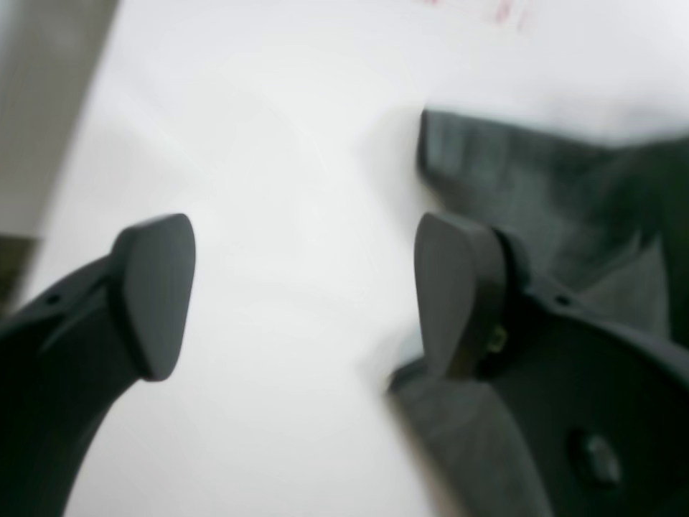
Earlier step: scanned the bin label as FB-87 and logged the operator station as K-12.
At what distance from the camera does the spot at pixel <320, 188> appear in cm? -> 21.2
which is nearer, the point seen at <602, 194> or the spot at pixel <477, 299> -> spot at pixel <477, 299>
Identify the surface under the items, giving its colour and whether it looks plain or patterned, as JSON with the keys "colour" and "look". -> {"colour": "white", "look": "mostly plain"}
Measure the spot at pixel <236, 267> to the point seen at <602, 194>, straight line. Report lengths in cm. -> 18.7
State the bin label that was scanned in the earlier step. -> FB-87
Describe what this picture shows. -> A gripper's two dark fingers are open above a white surface, with dark grey fabric-like material lying on the right side.
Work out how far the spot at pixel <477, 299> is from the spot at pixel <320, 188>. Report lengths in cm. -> 14.9
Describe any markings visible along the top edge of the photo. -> There are a few small reddish marks on the white surface at the top.
